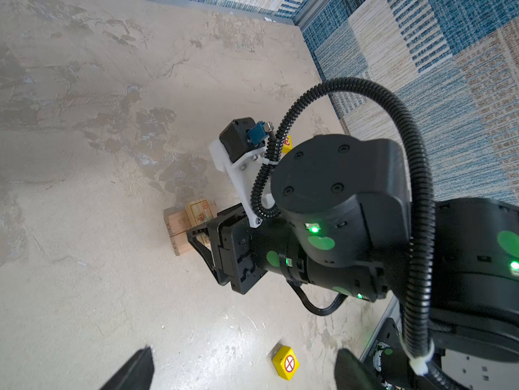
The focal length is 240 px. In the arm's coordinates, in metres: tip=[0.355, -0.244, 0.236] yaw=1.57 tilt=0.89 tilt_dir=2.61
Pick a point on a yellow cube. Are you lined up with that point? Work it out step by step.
Yellow cube: pixel (284, 361)
Going straight down, the gripper lands at: (137, 297)
Offset right in the image ~ 0.206 m
Offset up in the image ~ -0.092 m
Image right, in the arm's axes = (cos(yaw), sin(yaw)) = (cos(1.57), sin(1.57)) = (0.001, 1.000)
Image up, in the arm's axes = (-sin(yaw), cos(yaw)) = (-1.000, 0.001)
Move = offset right * image right + offset up * image up = 0.206 * (0.001, 1.000) + (-0.092) * (-1.000, 0.001) = (0.092, 0.206) m
Target = tip + move = (0.355, -0.244) + (0.092, 0.206) = (0.447, -0.038) m
Length of the move = sqrt(0.092**2 + 0.206**2) = 0.226 m
Lined up (within 0.02 m)? 0.226 >= 0.02, so no
